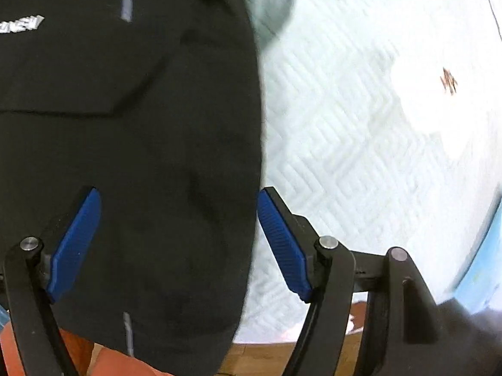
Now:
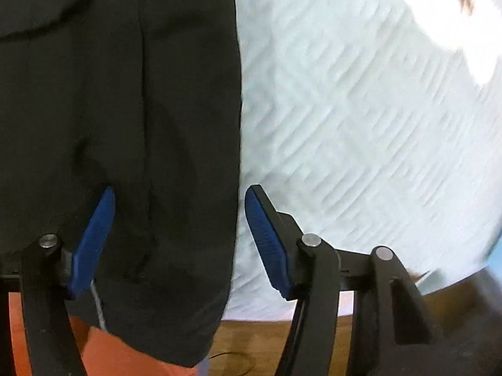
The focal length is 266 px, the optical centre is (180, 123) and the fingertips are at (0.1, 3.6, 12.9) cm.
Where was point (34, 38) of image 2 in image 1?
[76, 120]
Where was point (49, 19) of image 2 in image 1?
[92, 108]
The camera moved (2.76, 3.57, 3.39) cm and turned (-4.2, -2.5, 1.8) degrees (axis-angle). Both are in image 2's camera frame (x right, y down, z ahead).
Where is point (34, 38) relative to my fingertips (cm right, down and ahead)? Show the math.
In image 1: (76, 120)
Lens distortion: too large to triangulate
Depth ≈ 14.0 cm
Right of the camera ≈ -9.0 cm
Down from the camera ≈ -5.2 cm
From the fingertips = (right, down, depth) − fingertips = (-9.0, -5.2, 14.0) − (0.1, 3.6, 12.9) = (-9.1, -8.8, 1.1) cm
Would closing now pinch that exact spot? no
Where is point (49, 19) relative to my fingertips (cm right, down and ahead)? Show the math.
In image 1: (92, 108)
Lens distortion: too large to triangulate
Depth ≈ 13.6 cm
Right of the camera ≈ -7.9 cm
Down from the camera ≈ -6.3 cm
From the fingertips = (right, down, depth) − fingertips = (-7.9, -6.3, 13.6) − (0.1, 3.6, 12.9) = (-8.0, -9.9, 0.7) cm
Would closing now pinch that exact spot? no
